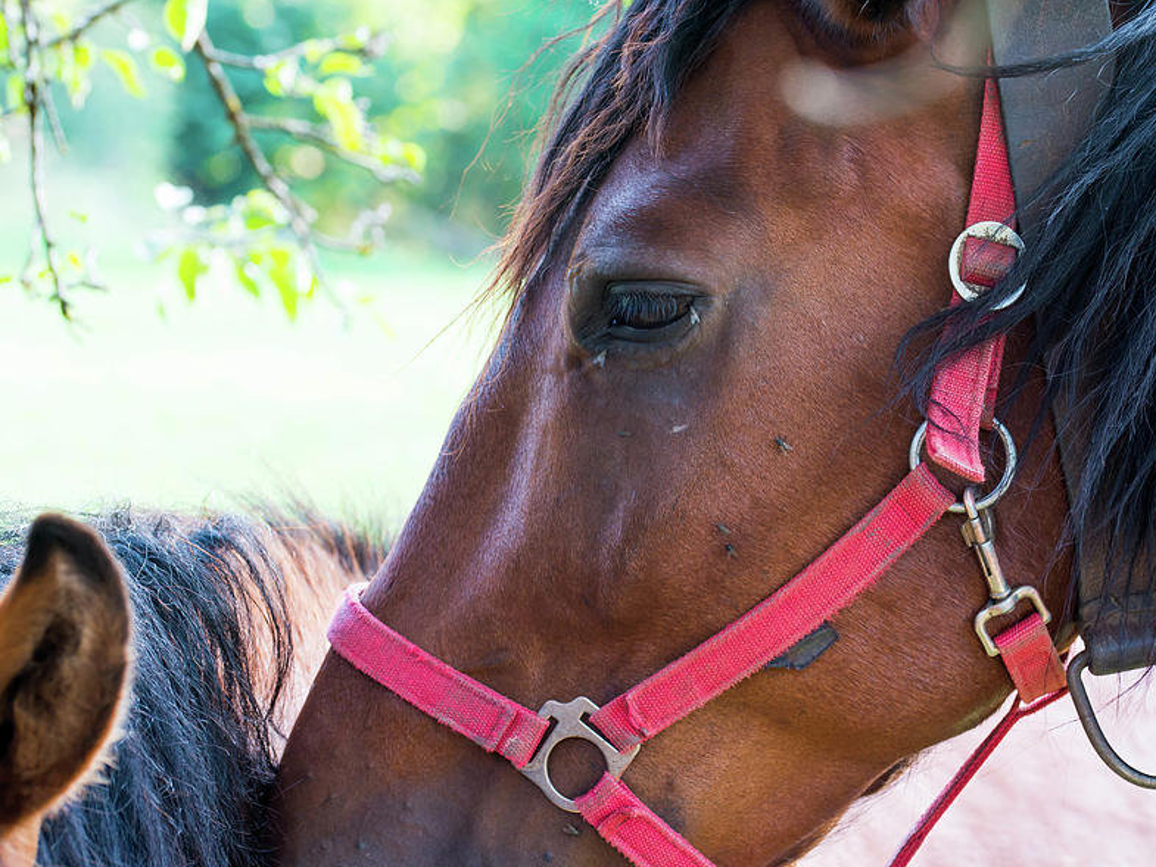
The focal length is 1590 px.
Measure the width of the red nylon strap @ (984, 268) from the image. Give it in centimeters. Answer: about 2.9 cm
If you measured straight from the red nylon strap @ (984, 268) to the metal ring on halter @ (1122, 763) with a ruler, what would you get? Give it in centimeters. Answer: about 25.9 cm
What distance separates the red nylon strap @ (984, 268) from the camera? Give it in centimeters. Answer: about 78.2 cm
